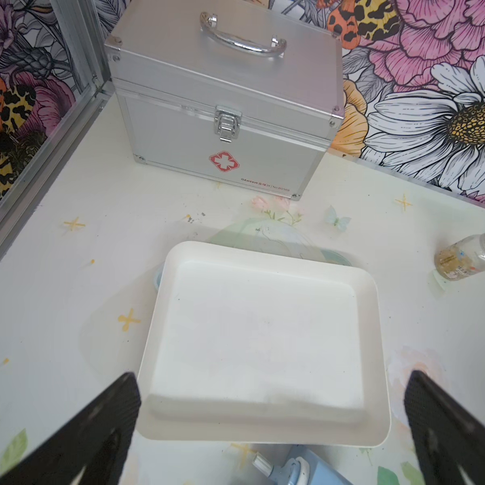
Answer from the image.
Ignore everything else; how wide is the white box @ column 264, row 433, in inches? Reply in plain English. It measures about 10.8 inches.
Estimate depth: the white box @ column 264, row 433. Report lengths in inches. Reply in plain English. Estimated at 11.5 inches.
